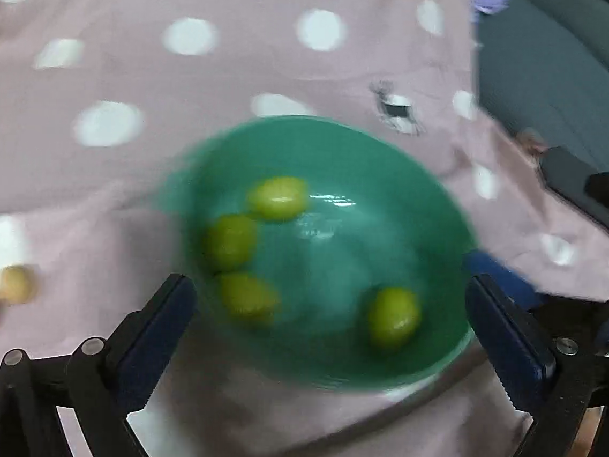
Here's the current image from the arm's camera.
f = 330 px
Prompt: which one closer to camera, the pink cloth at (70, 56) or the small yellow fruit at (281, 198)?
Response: the small yellow fruit

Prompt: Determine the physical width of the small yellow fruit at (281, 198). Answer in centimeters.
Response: approx. 3.5 cm

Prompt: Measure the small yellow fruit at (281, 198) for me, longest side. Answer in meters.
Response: approx. 0.050 m

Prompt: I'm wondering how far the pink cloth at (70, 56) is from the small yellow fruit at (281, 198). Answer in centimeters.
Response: approx. 35.8 cm

